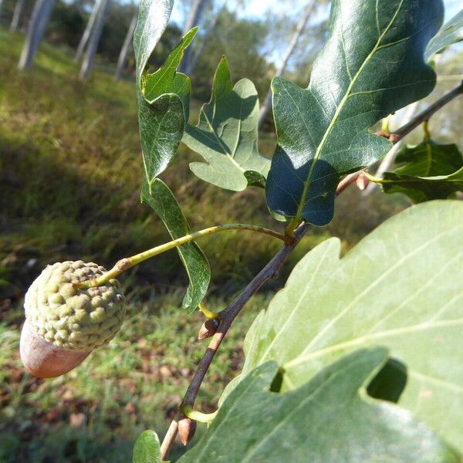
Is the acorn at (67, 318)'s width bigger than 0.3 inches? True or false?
True.
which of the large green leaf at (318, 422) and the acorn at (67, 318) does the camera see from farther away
acorn
